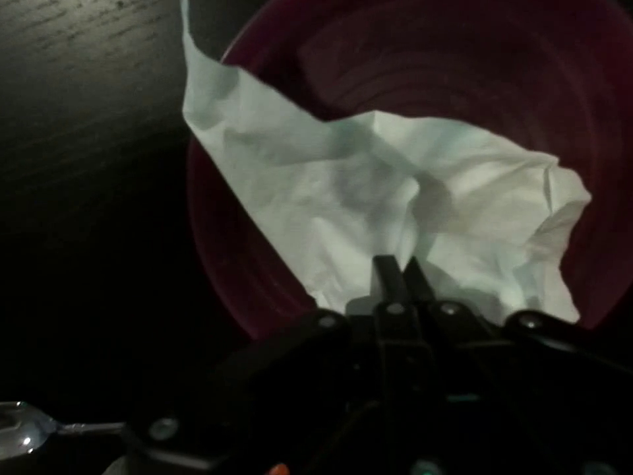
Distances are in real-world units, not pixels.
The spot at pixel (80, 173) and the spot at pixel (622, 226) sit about 22.8cm from each other.
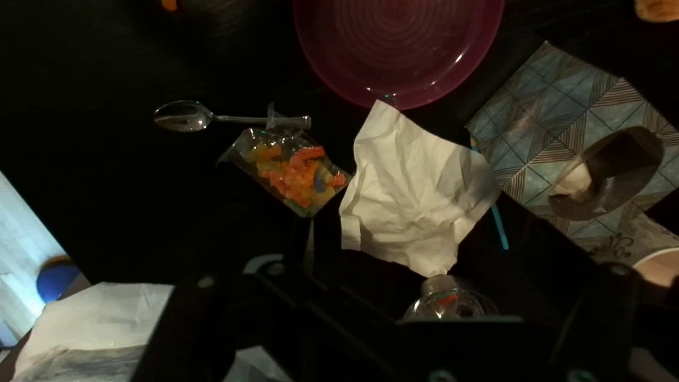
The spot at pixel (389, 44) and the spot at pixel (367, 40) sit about 2.1cm from each other.
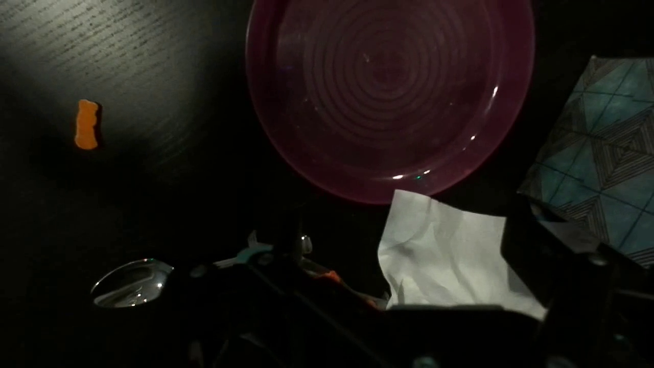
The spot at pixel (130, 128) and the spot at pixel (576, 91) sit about 30.7cm from each other.
